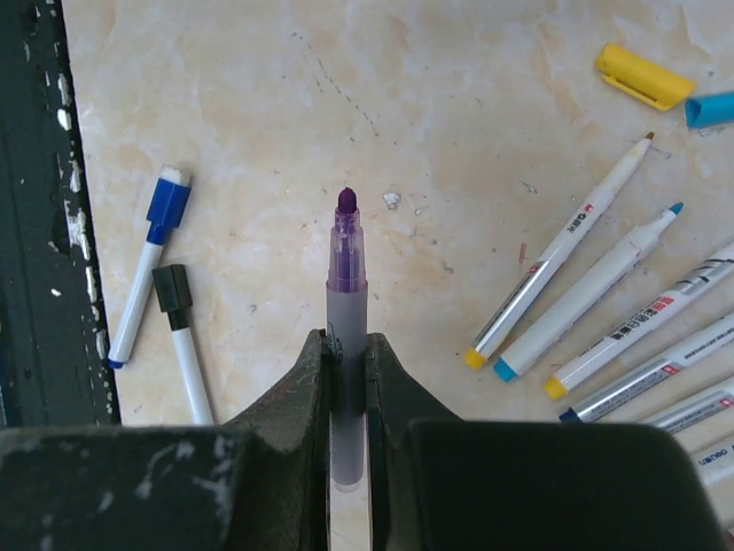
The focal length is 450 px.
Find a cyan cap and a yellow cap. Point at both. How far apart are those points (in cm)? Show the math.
Cyan cap: at (711, 109), depth ≈ 19.0 cm
Yellow cap: at (645, 76), depth ≈ 19.4 cm
Difference across the image ≈ 3.1 cm
Depth difference = 19.4 - 19.0 = 0.4 cm
Distance = √(difference across the image² + depth difference²) = √(3.1² + 0.4²) = 3.1 cm
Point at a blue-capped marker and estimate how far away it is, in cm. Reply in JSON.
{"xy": [149, 264], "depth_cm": 23.2}
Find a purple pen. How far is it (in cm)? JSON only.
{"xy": [346, 276], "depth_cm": 12.8}
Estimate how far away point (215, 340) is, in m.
0.237
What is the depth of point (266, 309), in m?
0.232
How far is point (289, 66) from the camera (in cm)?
22.6
